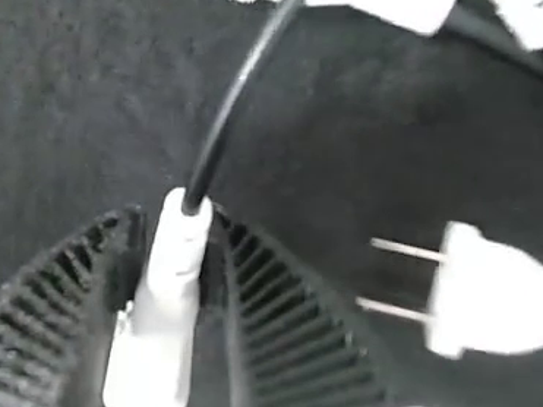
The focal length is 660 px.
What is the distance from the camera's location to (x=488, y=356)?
13.9 cm

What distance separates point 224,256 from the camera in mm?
116

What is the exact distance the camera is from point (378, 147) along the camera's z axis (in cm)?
13.1

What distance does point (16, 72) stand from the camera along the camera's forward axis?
13.9 centimetres

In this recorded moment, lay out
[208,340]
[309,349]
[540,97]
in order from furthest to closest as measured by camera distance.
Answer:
[208,340] → [540,97] → [309,349]

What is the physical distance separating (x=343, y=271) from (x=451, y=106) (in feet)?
0.127

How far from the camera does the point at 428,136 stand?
12.9 cm

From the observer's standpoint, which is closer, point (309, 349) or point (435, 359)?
point (309, 349)

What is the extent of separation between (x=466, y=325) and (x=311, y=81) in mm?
54

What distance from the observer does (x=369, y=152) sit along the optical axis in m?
0.132

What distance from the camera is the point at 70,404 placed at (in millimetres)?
89

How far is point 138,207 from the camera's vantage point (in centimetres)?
14.2

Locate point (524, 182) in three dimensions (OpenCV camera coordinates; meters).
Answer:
(0.046, -0.004, 0.129)

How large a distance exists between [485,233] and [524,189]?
0.011 meters

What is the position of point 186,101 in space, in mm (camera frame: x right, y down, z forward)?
(-17, -21, 135)

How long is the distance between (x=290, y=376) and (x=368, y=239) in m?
0.050

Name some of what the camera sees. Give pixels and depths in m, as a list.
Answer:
- plug [150, 340]: 0.121 m
